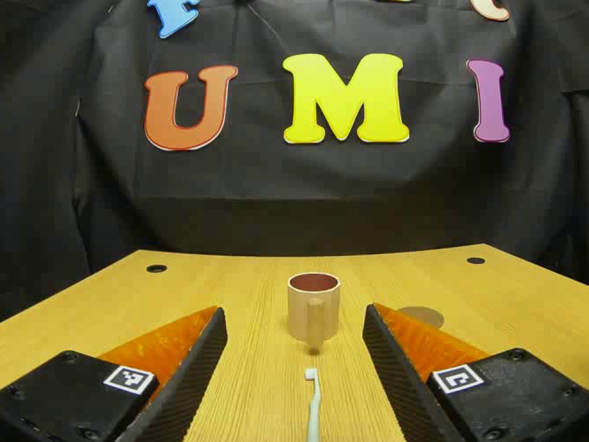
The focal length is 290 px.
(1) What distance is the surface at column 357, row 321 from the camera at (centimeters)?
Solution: 40.7 cm.
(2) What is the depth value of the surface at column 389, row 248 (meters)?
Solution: 0.756 m.
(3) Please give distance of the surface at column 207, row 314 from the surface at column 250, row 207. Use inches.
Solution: 23.7 in.
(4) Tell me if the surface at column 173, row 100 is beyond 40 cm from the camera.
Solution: Yes.
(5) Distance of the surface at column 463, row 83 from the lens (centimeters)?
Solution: 64.8 cm.
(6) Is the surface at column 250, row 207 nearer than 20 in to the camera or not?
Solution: No.
